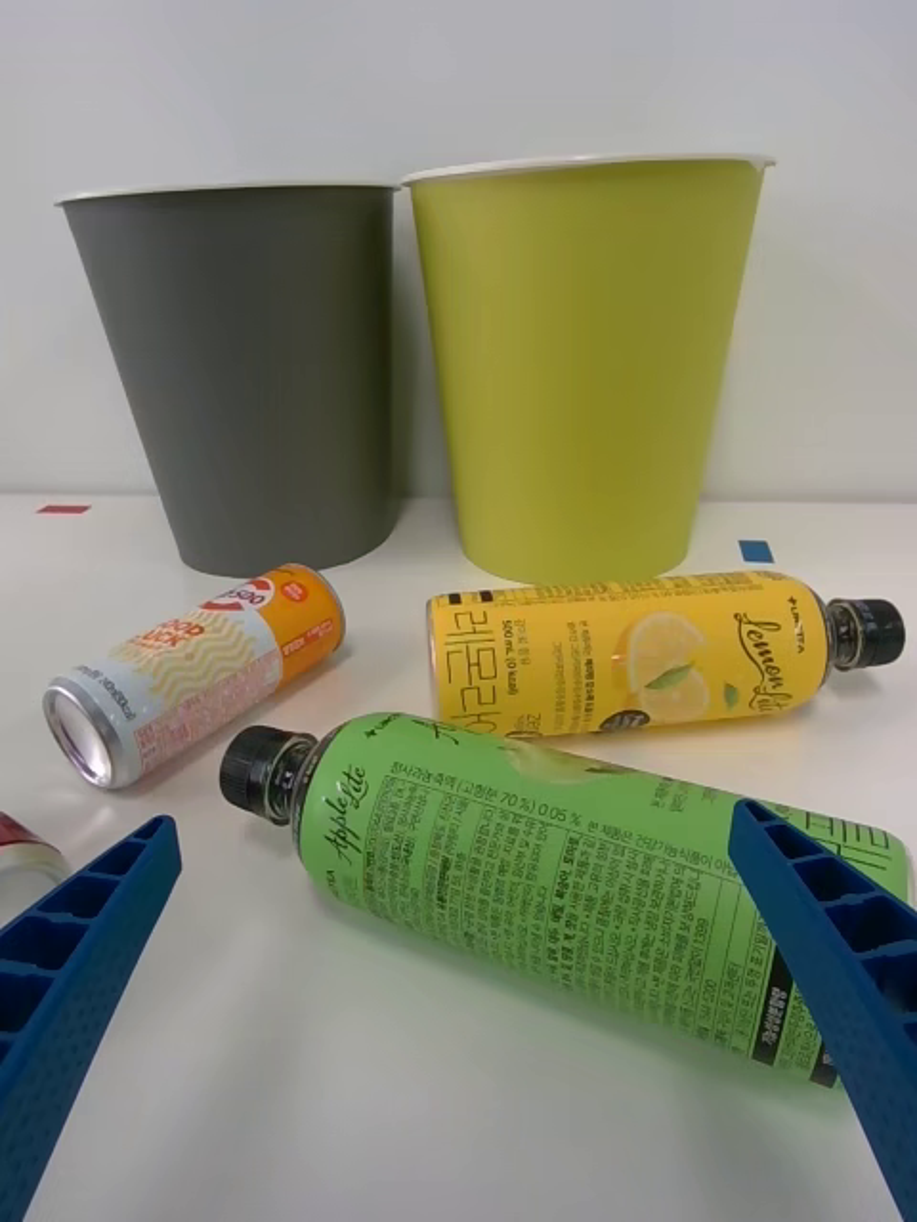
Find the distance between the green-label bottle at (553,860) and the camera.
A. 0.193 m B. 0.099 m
A
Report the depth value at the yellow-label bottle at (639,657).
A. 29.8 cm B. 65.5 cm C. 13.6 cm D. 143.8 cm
A
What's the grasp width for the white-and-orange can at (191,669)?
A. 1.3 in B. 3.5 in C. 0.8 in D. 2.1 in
D
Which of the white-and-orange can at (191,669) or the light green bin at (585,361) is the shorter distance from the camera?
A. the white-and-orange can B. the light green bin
A
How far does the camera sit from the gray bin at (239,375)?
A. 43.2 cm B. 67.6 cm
A
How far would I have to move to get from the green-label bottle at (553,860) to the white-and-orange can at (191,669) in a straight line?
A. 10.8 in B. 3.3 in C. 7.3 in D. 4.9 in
C
